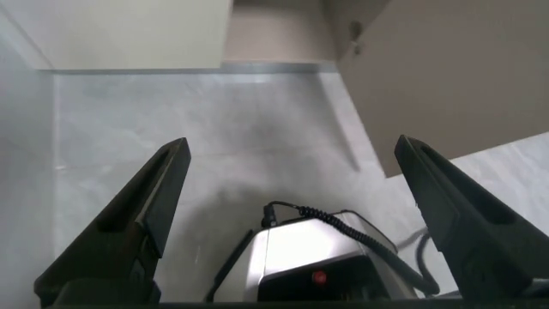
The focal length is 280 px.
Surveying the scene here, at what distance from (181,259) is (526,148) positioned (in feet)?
4.85

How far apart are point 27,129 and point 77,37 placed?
0.23m

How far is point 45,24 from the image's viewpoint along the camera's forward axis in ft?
1.70

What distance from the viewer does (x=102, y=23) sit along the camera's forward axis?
0.54m

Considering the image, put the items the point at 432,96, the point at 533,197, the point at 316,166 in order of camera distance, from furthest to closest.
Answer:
the point at 533,197, the point at 316,166, the point at 432,96

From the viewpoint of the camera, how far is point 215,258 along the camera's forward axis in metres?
0.75

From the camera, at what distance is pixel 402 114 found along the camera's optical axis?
0.70 metres

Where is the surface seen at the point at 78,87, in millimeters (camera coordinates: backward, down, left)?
(-752, -190, 523)

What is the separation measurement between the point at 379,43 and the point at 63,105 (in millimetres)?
839

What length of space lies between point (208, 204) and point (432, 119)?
602mm

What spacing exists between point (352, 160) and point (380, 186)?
137mm

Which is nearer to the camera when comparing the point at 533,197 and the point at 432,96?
the point at 432,96

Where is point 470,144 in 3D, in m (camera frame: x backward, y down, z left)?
(-0.565, -0.028, -0.407)

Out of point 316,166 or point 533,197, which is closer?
point 316,166

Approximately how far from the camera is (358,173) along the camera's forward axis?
0.95 meters

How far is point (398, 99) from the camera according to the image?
0.70 m

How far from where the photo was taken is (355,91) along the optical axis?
835 mm

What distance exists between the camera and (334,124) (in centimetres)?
96.6

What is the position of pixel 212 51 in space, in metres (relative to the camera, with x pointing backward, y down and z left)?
(-0.695, -0.267, 0.148)

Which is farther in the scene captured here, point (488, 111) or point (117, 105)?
point (117, 105)

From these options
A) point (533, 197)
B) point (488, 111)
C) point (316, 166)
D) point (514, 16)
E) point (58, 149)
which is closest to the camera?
point (514, 16)

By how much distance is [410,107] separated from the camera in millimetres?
670

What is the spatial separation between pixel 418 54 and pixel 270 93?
45.2cm
